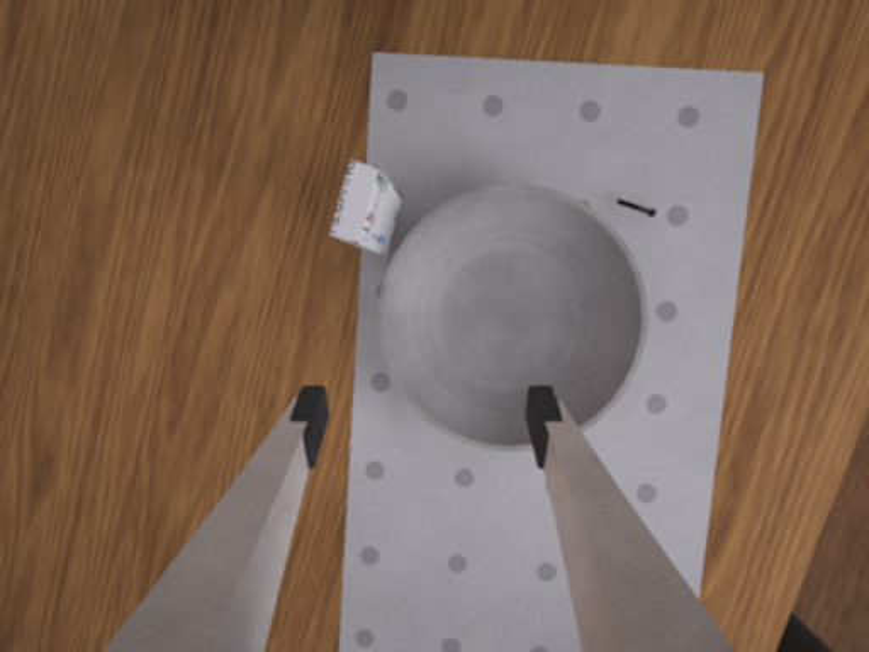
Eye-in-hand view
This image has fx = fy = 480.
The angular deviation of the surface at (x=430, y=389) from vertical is 44 deg.
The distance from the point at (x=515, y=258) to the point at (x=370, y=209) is 10 cm.
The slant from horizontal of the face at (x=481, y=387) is 25 deg.
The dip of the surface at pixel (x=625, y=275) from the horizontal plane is 54 deg.
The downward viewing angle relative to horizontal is 85 deg.
